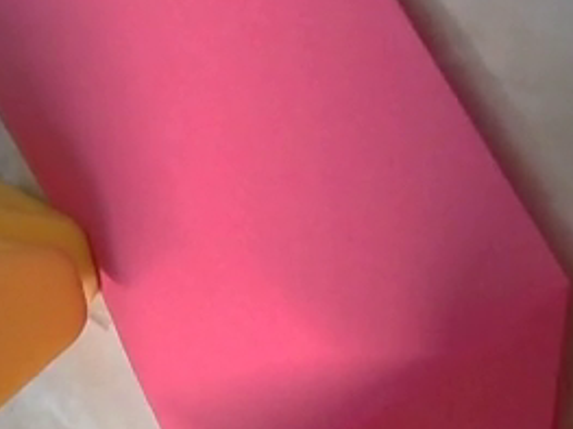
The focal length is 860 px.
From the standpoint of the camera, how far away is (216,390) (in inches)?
5.38

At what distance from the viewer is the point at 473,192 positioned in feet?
0.283

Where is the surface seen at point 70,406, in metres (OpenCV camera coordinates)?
(-0.044, 0.040, 0.189)

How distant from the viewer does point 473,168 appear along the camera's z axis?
0.085 m

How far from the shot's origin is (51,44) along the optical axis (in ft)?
0.466

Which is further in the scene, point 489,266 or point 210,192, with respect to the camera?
point 210,192

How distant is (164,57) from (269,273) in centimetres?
3.3

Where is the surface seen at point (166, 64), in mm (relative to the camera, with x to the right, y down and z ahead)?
(-16, -21, 120)

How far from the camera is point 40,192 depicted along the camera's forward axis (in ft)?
0.554

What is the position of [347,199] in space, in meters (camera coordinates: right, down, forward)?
(0.007, -0.002, 0.101)

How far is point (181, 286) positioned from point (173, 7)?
0.141 feet

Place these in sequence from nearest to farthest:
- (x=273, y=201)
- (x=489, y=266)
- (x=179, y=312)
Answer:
(x=489, y=266)
(x=273, y=201)
(x=179, y=312)

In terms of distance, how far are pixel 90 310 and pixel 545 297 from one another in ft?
0.342

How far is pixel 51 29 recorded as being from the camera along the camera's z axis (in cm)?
14.1

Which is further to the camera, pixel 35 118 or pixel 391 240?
pixel 35 118

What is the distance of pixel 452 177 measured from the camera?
0.288ft

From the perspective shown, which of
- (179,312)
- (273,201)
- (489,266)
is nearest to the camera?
(489,266)

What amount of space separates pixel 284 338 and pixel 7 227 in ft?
0.185

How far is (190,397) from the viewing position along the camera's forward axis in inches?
5.64

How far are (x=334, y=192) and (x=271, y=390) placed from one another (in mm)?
36

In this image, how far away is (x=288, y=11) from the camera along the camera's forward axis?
0.324ft

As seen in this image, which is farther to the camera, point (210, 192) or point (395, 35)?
point (210, 192)
